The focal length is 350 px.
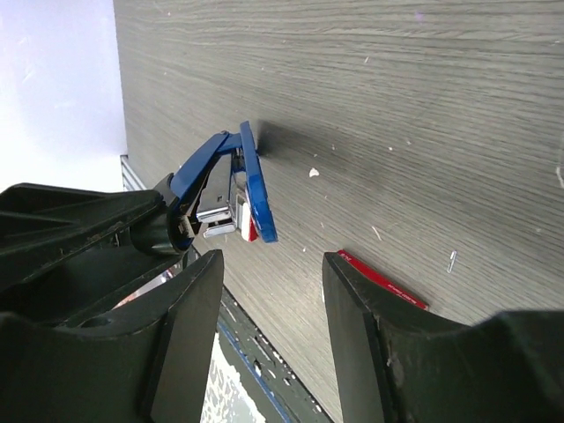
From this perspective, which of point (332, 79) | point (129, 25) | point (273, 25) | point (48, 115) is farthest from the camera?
point (48, 115)

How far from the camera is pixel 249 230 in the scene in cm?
31.9

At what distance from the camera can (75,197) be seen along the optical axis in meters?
0.177

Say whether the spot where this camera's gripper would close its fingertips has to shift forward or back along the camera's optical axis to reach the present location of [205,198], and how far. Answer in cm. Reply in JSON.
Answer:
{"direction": "forward", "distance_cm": 3.2}

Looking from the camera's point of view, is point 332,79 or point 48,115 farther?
point 48,115

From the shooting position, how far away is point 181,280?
10.4cm

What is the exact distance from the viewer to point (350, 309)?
92 mm

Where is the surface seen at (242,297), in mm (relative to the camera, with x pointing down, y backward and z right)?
(91, -385, -38)

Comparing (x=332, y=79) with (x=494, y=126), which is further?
(x=332, y=79)

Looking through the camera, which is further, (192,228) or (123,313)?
(192,228)

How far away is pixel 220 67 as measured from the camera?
0.328 metres

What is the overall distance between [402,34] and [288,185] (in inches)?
5.27

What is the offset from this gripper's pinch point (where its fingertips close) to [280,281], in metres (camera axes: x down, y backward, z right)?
(0.041, -0.160, 0.005)

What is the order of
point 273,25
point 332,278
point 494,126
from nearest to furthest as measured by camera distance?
point 332,278, point 494,126, point 273,25

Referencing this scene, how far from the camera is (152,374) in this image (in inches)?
2.52

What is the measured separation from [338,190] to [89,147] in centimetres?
69.7

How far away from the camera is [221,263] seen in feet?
0.462

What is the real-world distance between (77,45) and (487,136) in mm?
749

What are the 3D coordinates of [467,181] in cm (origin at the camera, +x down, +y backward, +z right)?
(-1.5, -15.7, 8.7)

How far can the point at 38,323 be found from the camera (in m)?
0.156

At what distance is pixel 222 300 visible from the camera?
43.4 centimetres

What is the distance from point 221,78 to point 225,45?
3.0cm

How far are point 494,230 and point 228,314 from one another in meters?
0.334

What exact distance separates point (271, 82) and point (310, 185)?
8.7 centimetres

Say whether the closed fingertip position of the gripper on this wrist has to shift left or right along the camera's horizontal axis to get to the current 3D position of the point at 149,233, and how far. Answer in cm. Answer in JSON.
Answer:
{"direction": "left", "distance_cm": 6.0}

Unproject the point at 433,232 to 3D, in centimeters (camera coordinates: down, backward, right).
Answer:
(0.9, -17.6, 8.0)

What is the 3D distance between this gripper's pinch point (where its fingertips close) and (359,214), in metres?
0.087
